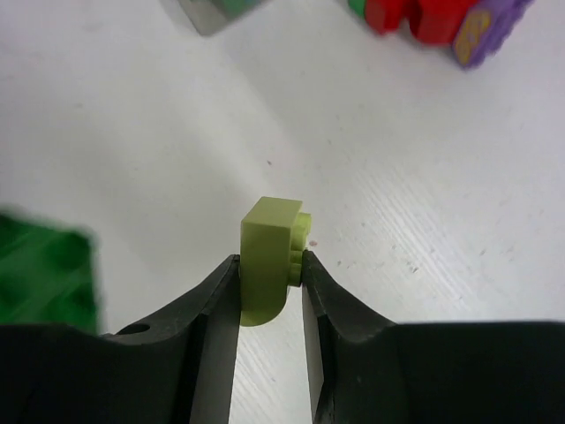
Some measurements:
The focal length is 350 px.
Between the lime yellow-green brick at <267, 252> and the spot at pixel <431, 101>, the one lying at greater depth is the spot at pixel <431, 101>.
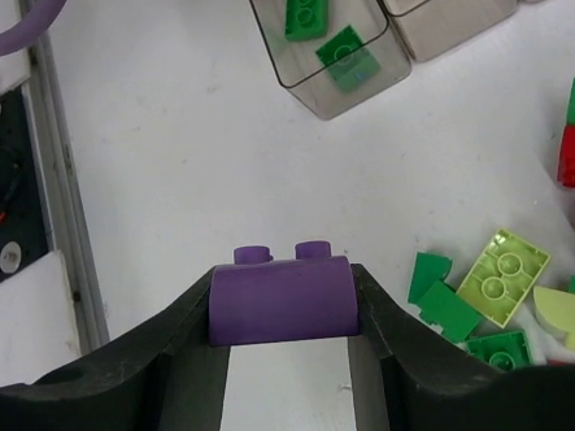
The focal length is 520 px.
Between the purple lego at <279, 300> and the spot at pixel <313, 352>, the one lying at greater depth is the spot at pixel <313, 352>.
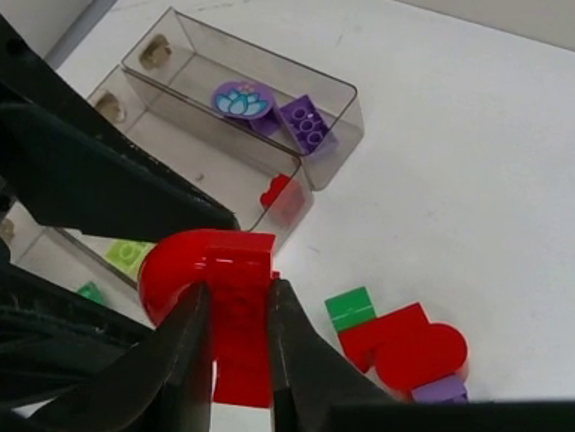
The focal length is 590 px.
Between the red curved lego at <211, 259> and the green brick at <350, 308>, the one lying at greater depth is the green brick.
